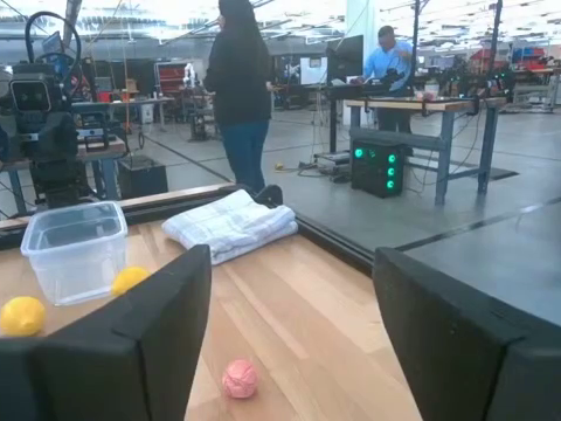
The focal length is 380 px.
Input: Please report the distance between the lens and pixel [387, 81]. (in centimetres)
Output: 350.2 centimetres
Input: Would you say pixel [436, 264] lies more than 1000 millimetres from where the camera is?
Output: Yep
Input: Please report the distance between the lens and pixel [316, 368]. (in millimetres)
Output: 348 millimetres
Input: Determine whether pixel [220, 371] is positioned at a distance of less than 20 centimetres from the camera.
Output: Nope
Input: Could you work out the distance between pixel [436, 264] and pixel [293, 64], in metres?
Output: 3.042 metres
